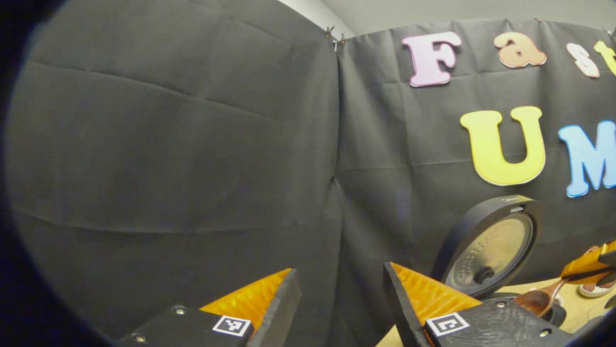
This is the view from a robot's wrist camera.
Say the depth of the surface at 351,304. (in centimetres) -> It's 85.7 centimetres away.
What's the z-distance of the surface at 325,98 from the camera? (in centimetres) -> It's roughly 97.9 centimetres from the lens.
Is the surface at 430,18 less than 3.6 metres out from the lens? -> yes
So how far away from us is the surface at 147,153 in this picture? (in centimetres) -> Looks like 44.1 centimetres.
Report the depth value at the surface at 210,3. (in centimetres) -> Estimated at 53.7 centimetres.
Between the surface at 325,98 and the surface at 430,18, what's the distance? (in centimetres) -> The distance is about 236.4 centimetres.
